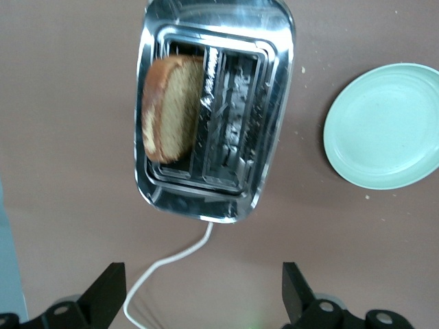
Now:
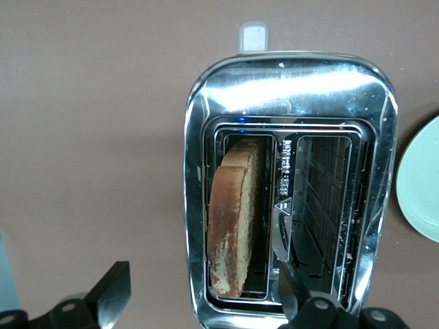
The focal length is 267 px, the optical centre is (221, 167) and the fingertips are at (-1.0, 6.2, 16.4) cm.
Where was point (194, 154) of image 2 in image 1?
[146, 54]
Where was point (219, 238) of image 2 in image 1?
[148, 103]
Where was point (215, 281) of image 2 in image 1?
[145, 140]
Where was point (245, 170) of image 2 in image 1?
[177, 64]
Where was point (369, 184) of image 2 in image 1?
[269, 93]
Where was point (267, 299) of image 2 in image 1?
[192, 179]
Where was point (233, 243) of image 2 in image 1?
[158, 109]
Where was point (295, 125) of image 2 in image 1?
[221, 38]
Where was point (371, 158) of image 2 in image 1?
[271, 73]
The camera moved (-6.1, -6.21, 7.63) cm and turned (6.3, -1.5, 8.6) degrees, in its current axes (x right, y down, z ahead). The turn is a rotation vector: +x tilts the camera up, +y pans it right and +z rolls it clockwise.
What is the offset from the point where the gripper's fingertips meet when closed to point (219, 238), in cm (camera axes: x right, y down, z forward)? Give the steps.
In image 1: (148, 103)
Lens distortion: small
With the camera's turn undone = (148, 103) rotated by (-6.3, 1.5, -8.6) degrees = (150, 144)
Parallax in y = 144 - 238 = -94 px
Pixels from centre = 144 - 167 = -23 px
Depth = (focal length · move down - pixels from centre · move ahead) / parallax = (267 · (-6.21) - (-23) · 7.63) / (-94) = (-1658.07 - (-175.49)) / (-94) = -1482.58 / (-94) = 15.8 cm
Right of the camera = (x - centre x) · depth / focal length = (219 - 221) · 15.8 / 267 = -0.1 cm
Down from the camera = (y - centre y) · depth / focal length = (238 - 167) · 15.8 / 267 = 4.2 cm
From the fingertips = (right, down, depth) - fingertips = (-0.1, 4.2, 15.8) - (-1.0, 6.2, 16.4) = (0.9, -2.0, -0.6) cm
If I closed now, would that point be between the fingertips? no
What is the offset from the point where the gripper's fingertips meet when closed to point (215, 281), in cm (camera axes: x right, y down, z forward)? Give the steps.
In image 1: (145, 140)
Lens distortion: small
With the camera's turn undone = (145, 140) rotated by (-6.3, 1.5, -8.6) degrees = (152, 180)
Parallax in y = 180 - 281 = -101 px
Pixels from centre = 180 - 167 = 13 px
Depth = (focal length · move down - pixels from centre · move ahead) / parallax = (267 · (-6.21) - 13 · 7.63) / (-101) = (-1658.07 - 99.19) / (-101) = -1757.26 / (-101) = 17.4 cm
Right of the camera = (x - centre x) · depth / focal length = (215 - 221) · 17.4 / 267 = -0.4 cm
Down from the camera = (y - centre y) · depth / focal length = (281 - 167) · 17.4 / 267 = 7.4 cm
From the fingertips = (right, down, depth) - fingertips = (-0.4, 7.4, 17.4) - (-1.0, 6.2, 16.4) = (0.6, 1.2, 1.0) cm
If I closed now, would that point be between the fingertips? maybe
